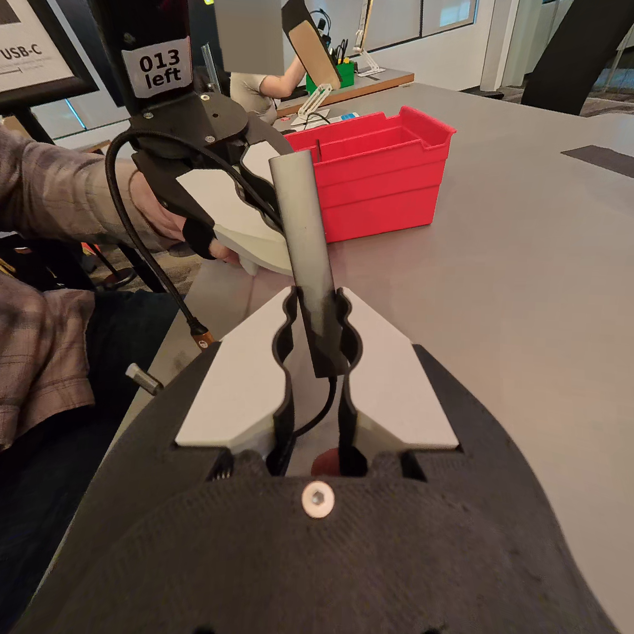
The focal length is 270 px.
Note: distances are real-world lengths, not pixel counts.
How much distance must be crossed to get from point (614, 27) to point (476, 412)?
3.899ft

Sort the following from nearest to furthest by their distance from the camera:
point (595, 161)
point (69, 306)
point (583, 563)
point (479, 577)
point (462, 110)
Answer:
1. point (479, 577)
2. point (583, 563)
3. point (69, 306)
4. point (595, 161)
5. point (462, 110)

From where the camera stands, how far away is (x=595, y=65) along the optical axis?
2.280ft

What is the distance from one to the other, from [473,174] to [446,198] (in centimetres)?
9.8

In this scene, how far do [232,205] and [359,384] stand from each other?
12.9 cm

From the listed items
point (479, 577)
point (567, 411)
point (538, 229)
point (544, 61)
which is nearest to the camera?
point (479, 577)

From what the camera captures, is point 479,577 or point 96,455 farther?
point 96,455

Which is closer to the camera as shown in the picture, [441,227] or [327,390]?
[327,390]

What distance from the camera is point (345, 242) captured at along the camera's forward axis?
0.358m

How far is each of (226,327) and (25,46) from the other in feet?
1.909

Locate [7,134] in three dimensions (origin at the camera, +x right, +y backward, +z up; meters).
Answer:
(-0.306, -0.263, 0.181)

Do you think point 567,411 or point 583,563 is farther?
point 567,411

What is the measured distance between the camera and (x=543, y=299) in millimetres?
226

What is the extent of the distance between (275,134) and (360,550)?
0.219 m

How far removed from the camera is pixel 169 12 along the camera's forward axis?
0.135m

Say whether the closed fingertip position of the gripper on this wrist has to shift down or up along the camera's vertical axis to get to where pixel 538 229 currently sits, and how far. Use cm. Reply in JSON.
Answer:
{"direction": "up", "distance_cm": 8.2}

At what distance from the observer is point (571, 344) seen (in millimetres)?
192

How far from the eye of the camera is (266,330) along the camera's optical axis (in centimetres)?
10.0

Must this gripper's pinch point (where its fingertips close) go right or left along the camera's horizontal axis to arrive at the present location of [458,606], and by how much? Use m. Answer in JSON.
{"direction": "right", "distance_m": 0.020}

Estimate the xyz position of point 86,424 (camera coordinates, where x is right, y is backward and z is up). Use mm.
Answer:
(-247, -285, -115)

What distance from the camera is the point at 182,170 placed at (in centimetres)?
16.1

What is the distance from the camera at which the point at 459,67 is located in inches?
152.69

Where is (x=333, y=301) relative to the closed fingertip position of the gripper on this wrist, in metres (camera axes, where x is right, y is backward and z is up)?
(0.008, 0.010, -0.007)

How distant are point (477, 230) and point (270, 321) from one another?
315mm

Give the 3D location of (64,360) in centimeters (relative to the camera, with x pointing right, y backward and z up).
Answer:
(-27.8, -29.3, -4.8)

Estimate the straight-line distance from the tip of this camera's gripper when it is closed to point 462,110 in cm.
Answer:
93.2

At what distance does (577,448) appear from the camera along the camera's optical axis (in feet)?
0.486
